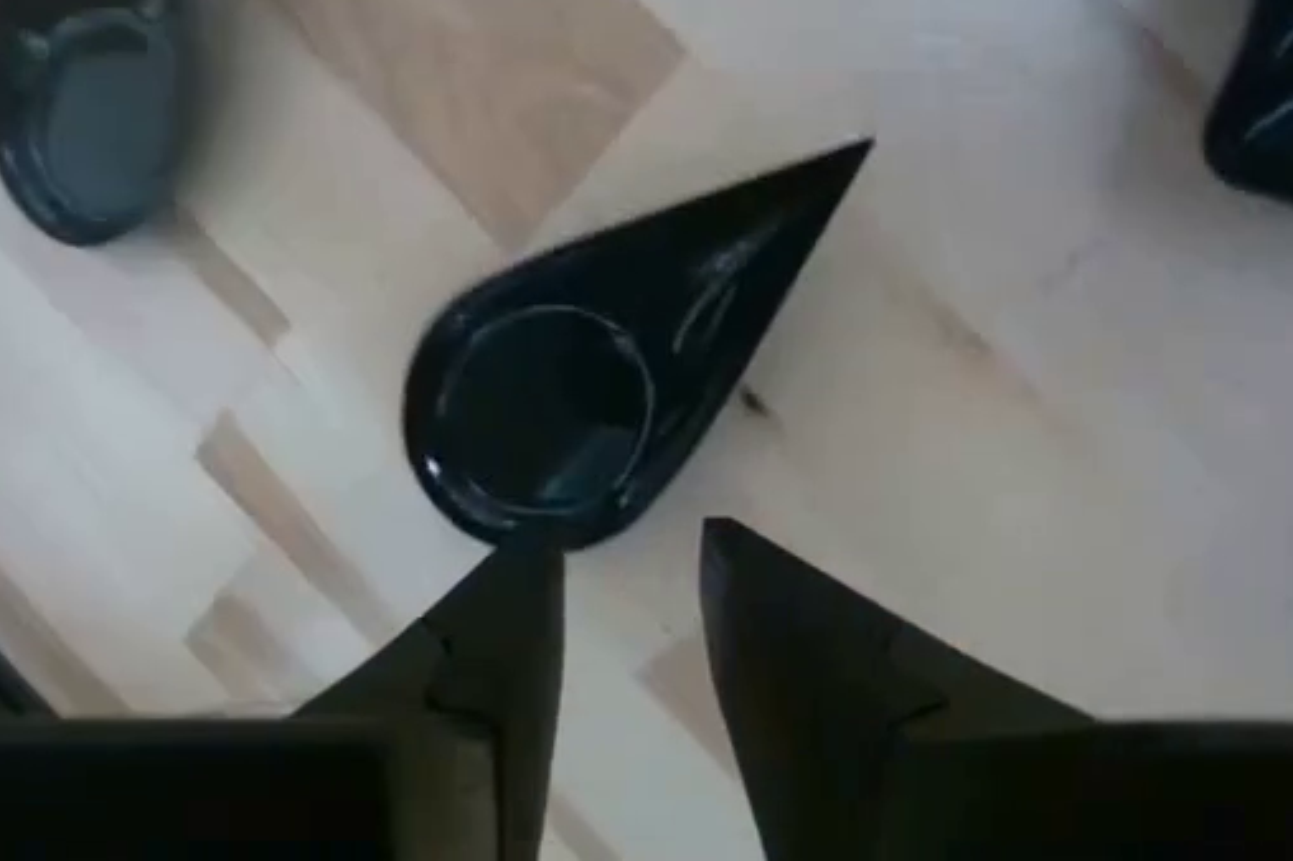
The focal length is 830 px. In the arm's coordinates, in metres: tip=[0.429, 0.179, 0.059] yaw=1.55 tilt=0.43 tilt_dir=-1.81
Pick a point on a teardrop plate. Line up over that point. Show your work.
Teardrop plate: pixel (593, 367)
Going straight down, the gripper lands at: (716, 449)
Offset right in the image ≈ -0.018 m
Offset up in the image ≈ 0.017 m
Image right, in the arm's axes = (cos(yaw), sin(yaw)) = (cos(1.55), sin(1.55)) = (0.021, 1.000)
Image up, in the arm's axes = (-sin(yaw), cos(yaw)) = (-1.000, 0.021)
Move = offset right × image right + offset up × image up = -0.018 × (0.021, 1.000) + 0.017 × (-1.000, 0.021) = (-0.017, -0.018) m
Target = tip + move = (0.429, 0.179) + (-0.017, -0.018) = (0.412, 0.161) m
Distance to move = √((-0.017)² + (-0.018)²) = 0.025 m
Lined up before moving (within 0.02 m)? 0.025 ≥ 0.02, so no
